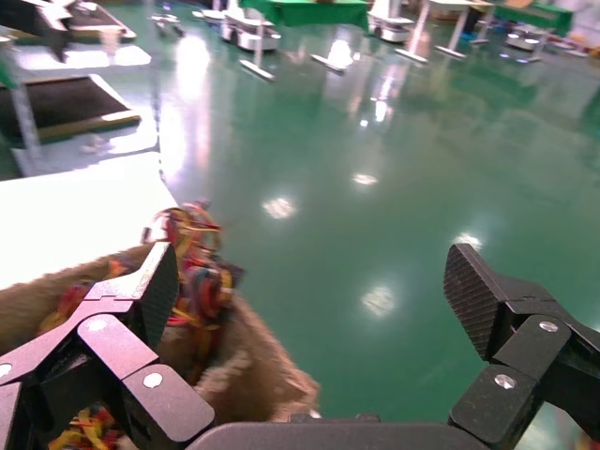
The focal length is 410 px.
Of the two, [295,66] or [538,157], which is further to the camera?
[295,66]

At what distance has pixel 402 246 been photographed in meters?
2.015

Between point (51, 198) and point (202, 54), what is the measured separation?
126.19 inches

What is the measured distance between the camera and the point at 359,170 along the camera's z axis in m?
2.533

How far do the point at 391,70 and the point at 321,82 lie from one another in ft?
3.336

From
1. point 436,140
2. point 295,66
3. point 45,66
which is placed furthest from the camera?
point 295,66

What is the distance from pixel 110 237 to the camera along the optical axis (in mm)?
867

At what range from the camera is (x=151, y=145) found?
1645mm

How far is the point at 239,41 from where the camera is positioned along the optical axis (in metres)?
4.048

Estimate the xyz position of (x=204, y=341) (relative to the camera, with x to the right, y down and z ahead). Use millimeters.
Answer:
(-100, 122, 422)

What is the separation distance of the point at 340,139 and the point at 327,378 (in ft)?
5.991

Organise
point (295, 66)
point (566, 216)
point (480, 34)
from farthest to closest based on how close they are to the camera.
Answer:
point (480, 34) → point (295, 66) → point (566, 216)

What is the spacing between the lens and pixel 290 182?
2.297 m

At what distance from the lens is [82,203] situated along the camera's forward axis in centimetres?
93.6

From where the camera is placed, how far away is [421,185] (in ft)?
8.210

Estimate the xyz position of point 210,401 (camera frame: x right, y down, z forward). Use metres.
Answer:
(-0.083, 0.164, 0.374)

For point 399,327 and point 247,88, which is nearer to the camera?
point 399,327

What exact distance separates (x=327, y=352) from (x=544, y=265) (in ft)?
4.236

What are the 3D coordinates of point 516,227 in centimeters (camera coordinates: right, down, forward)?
(119.6, 1.3, 230.2)

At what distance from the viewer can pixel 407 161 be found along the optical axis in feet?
8.937

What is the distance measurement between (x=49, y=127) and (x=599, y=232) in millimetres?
2831

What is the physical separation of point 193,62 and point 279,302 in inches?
108.12

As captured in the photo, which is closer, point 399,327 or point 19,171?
point 399,327
